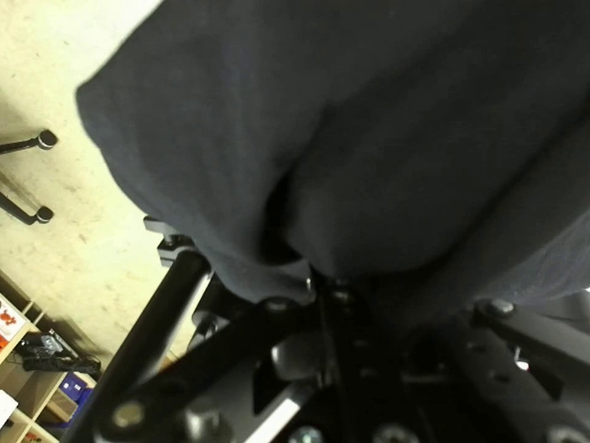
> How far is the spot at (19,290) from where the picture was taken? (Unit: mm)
2609
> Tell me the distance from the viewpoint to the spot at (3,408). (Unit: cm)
227.7
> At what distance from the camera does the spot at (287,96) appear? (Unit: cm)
10.9
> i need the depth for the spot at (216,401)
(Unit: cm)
8.9
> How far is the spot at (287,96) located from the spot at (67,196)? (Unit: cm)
210.0
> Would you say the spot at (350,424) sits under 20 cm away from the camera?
Yes.
